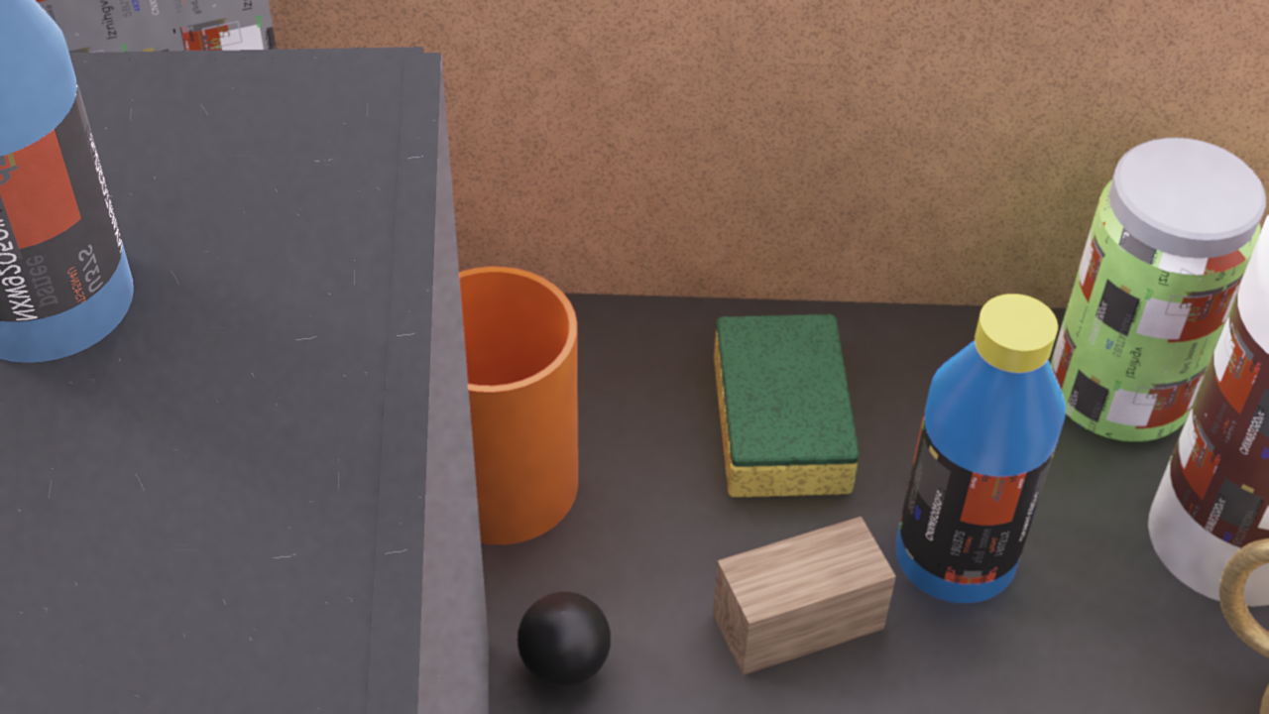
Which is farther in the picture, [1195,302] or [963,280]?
[963,280]

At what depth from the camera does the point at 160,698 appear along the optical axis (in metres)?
0.372

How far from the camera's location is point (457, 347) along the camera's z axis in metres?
0.567

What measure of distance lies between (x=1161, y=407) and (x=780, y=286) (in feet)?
0.649

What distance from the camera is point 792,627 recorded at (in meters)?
0.736

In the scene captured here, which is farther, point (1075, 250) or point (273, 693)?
point (1075, 250)

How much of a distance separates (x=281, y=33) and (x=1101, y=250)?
379 mm

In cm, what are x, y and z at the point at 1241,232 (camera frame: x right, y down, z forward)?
(25.9, -5.3, 74.0)

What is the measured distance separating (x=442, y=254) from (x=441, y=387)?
0.141 ft

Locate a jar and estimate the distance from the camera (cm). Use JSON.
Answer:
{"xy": [1156, 287], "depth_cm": 75.9}

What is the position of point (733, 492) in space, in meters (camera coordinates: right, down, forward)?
(0.046, 0.063, 0.810)

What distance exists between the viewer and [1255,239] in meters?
0.761

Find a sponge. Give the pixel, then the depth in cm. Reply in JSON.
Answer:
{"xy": [784, 406], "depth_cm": 81.4}

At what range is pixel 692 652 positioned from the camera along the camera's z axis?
29.85 inches

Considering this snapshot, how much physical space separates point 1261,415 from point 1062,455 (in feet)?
0.483

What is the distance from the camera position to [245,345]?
0.440 m

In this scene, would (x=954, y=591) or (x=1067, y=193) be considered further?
(x=1067, y=193)

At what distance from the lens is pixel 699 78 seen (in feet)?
2.603

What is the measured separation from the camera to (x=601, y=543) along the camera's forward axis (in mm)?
796
